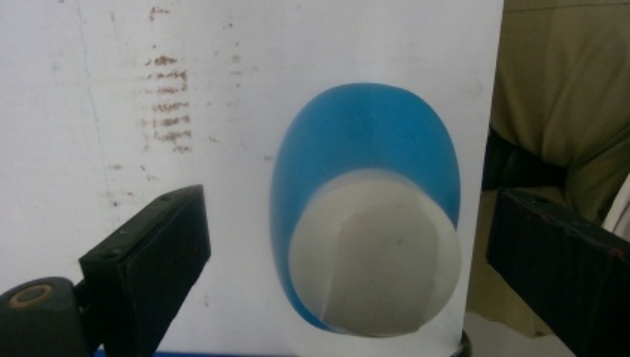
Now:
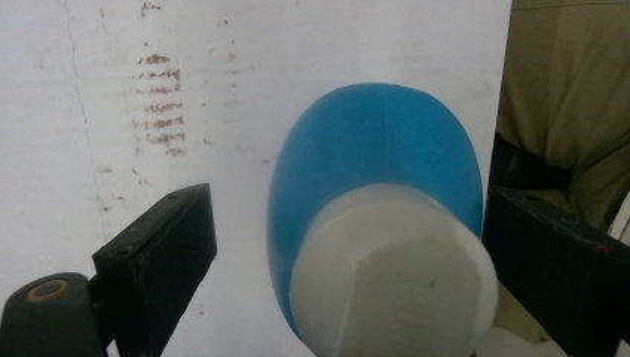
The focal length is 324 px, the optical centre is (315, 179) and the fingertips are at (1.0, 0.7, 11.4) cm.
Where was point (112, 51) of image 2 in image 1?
[122, 53]
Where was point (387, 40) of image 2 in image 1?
[383, 42]
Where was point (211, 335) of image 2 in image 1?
[216, 325]
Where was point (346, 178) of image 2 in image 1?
[336, 168]
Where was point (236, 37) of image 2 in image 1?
[240, 40]
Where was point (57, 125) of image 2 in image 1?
[69, 124]
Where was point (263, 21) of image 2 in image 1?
[266, 24]
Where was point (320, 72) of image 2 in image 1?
[319, 72]
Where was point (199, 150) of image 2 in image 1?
[205, 148]
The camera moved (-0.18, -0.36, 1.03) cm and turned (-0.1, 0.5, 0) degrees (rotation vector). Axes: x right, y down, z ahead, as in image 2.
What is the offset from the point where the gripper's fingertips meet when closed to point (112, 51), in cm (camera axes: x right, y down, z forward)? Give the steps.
In image 1: (122, 53)
Lens distortion: small
Without the rotation = (122, 53) rotated by (0.1, -0.5, 0) degrees = (118, 52)
Parallax in x = 118 - 112 = 6 px, too small to triangulate
Depth by eye ≈ 22.8 cm
Right of the camera ≈ -14.5 cm
Down from the camera ≈ -9.1 cm
From the fingertips = (right, down, depth) - fingertips = (-14.5, -9.1, 22.8) - (1.0, 0.7, 11.4) = (-15.5, -9.8, 11.4) cm
Would closing now pinch that exact spot? no
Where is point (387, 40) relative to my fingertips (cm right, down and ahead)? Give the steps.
In image 1: (383, 42)
Lens distortion: small
Without the rotation = (383, 42) rotated by (0.1, -0.5, 0) degrees = (380, 42)
Parallax in x = 380 - 387 = -7 px, too small to triangulate
Depth by eye ≈ 21.9 cm
Right of the camera = (x - centre x) · depth / focal length = (387 - 315) · 21.9 / 324 = 4.9 cm
Down from the camera = (y - centre y) · depth / focal length = (40 - 179) · 21.9 / 324 = -9.4 cm
From the fingertips = (right, down, depth) - fingertips = (4.9, -9.4, 21.9) - (1.0, 0.7, 11.4) = (3.9, -10.1, 10.5) cm
Would closing now pinch that exact spot? no
